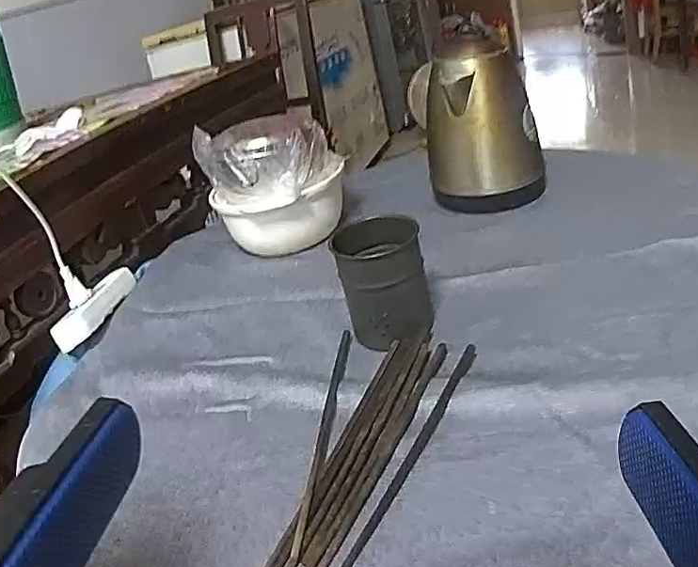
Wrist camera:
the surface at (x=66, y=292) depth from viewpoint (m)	0.715
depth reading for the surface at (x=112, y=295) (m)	0.694
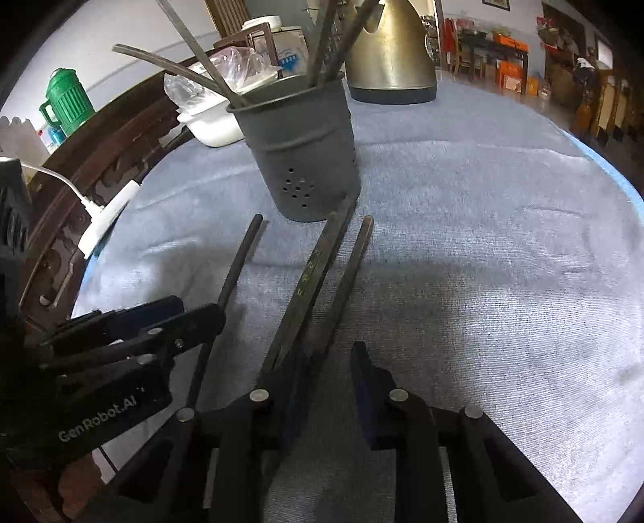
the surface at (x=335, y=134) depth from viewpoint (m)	0.137
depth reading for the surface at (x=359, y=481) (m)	0.094
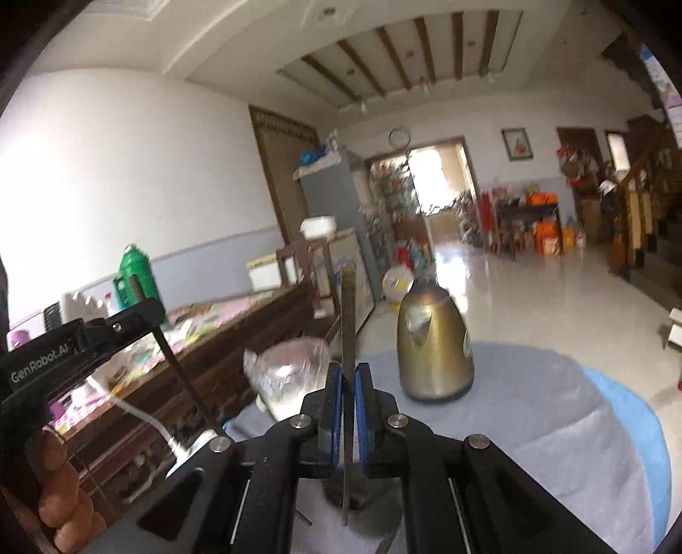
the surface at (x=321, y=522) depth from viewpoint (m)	0.273
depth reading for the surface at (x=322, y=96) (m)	2.743
